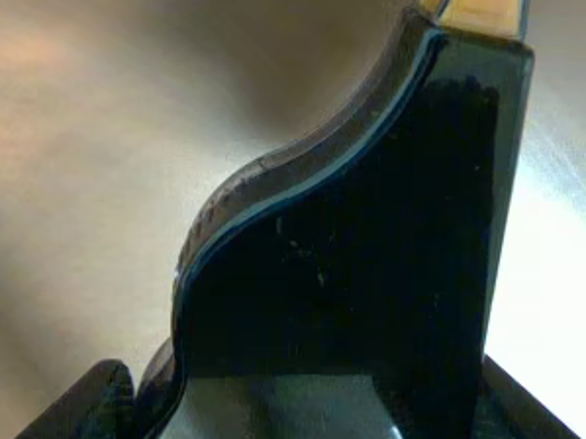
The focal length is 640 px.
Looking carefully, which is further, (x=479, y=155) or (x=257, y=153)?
(x=257, y=153)

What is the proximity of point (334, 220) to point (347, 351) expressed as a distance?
0.017 metres

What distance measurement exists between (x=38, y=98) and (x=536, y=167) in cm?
12.4

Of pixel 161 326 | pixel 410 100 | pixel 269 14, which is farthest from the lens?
pixel 161 326

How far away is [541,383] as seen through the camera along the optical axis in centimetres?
16.9

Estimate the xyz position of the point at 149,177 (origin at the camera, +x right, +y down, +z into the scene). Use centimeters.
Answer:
(-3.7, -1.1, 16.4)

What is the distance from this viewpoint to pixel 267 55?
14.8cm

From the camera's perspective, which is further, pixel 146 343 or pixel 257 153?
pixel 146 343

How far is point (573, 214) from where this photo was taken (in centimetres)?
15.2

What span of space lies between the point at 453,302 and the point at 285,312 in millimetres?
20

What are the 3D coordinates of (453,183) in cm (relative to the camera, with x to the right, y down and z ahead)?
(1.8, -0.4, 7.1)

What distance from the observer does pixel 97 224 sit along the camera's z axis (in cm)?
17.1

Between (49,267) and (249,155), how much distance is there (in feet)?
0.222

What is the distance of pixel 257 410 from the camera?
0.080m

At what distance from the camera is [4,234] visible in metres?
0.177

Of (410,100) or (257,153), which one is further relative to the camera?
(257,153)

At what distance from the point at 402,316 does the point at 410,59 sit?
0.097 feet

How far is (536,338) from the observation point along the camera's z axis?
0.165 metres

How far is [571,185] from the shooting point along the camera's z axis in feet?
0.491

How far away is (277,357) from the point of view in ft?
0.254

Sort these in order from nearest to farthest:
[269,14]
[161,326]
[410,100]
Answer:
[410,100] < [269,14] < [161,326]

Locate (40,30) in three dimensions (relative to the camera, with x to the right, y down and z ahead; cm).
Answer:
(-6.3, -4.7, 15.4)

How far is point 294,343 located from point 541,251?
10.0cm
